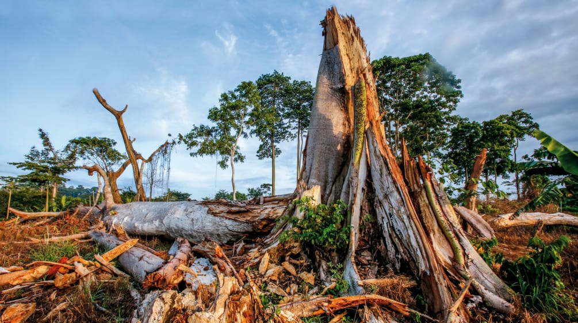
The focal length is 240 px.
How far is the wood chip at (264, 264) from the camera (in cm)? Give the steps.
Endpoints: (268, 252), (260, 274)
True size ~ 34.2 cm
Apparent size = sqrt((268 - 260)**2 + (274 - 252)**2) = 23 px
Distance from the camera = focal length * true size / apparent size = 240 * 34.2 / 23 = 356.9 cm
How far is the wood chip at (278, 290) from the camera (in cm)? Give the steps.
Endpoints: (268, 283), (288, 296)
True size ~ 30.6 cm
Apparent size = sqrt((288 - 268)**2 + (296 - 283)**2) = 24 px
Distance from the camera = focal length * true size / apparent size = 240 * 30.6 / 24 = 306.0 cm
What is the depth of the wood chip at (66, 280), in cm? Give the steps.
Endpoints: (54, 282), (78, 278)
True size ~ 32.2 cm
Apparent size = sqrt((78 - 54)**2 + (282 - 278)**2) = 24 px
Distance from the camera = focal length * true size / apparent size = 240 * 32.2 / 24 = 322.0 cm
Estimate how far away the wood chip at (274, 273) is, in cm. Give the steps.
Endpoints: (277, 265), (270, 279)
True size ~ 23.7 cm
Apparent size = sqrt((277 - 270)**2 + (279 - 265)**2) = 16 px
Distance from the camera = focal length * true size / apparent size = 240 * 23.7 / 16 = 355.5 cm
